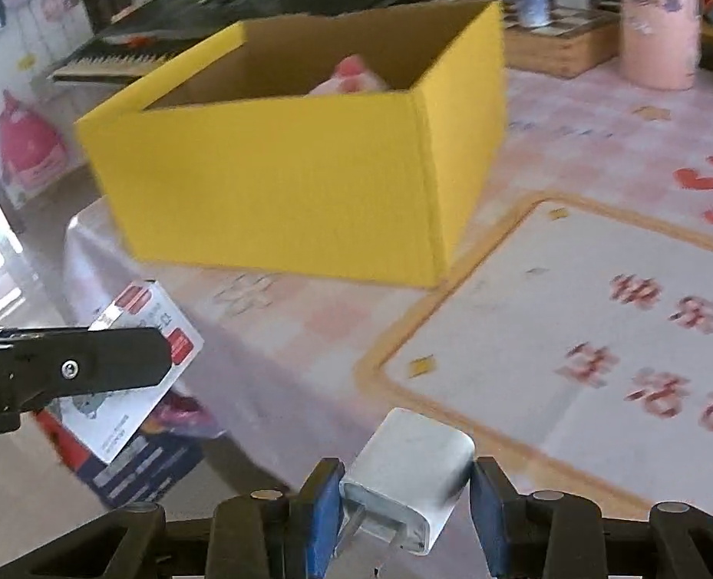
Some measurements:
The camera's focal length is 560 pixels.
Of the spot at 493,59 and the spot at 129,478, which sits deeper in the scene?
I'd go with the spot at 129,478.

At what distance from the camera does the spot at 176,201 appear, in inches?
About 13.9 inches from the camera.

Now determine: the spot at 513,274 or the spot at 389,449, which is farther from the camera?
The spot at 513,274 is the farther one.

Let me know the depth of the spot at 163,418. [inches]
It's about 34.7 inches away.

